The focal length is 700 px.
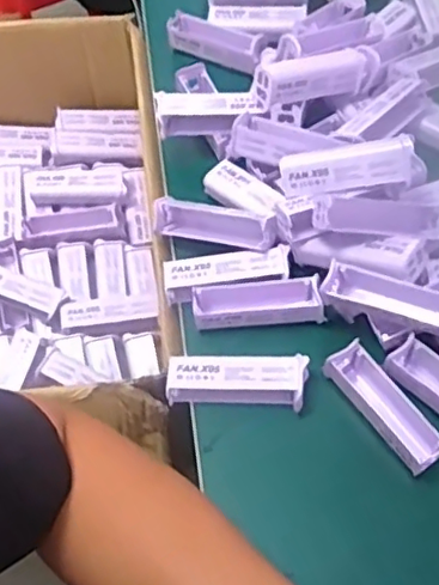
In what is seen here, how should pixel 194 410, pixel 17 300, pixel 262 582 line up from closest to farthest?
pixel 262 582
pixel 194 410
pixel 17 300

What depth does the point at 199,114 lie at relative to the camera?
2.009 feet

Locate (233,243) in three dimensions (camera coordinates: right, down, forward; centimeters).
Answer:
(1.2, -3.9, 57.1)

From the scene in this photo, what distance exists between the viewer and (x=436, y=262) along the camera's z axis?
0.543m

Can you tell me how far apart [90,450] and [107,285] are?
337 mm

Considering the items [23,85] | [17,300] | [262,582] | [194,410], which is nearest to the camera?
[262,582]

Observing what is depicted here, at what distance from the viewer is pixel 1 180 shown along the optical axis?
0.783m

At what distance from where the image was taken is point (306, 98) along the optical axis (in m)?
0.602

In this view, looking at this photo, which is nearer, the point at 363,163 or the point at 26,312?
the point at 363,163

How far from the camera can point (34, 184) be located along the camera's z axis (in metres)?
0.748

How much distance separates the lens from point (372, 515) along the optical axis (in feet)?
1.703

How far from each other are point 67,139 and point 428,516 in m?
0.535

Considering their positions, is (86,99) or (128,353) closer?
(128,353)

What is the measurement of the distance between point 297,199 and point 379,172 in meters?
0.066

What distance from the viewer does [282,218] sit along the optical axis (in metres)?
0.557

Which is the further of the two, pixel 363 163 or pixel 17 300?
pixel 17 300

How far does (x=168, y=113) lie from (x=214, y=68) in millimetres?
113

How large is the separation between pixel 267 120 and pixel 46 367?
0.968 feet

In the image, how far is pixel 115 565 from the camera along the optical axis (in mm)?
375

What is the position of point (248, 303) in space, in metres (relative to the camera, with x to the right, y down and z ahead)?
(0.022, 0.009, 0.539)

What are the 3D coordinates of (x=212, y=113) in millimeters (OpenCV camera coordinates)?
(-6, -154, 609)

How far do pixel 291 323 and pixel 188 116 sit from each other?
0.680ft

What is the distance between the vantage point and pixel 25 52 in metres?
0.753
